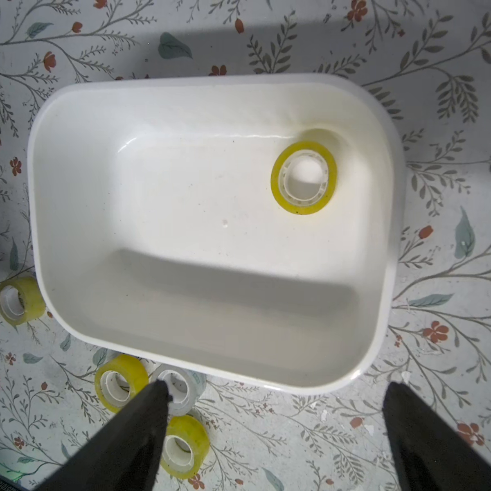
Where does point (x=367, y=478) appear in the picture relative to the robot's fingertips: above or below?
below
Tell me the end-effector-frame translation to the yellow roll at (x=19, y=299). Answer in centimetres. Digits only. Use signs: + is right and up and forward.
[-28.7, -10.0, 17.7]
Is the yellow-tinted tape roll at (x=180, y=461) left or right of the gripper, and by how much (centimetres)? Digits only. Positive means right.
-9.5
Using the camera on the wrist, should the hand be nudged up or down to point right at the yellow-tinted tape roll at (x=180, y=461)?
down
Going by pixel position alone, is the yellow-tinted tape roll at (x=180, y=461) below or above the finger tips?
below
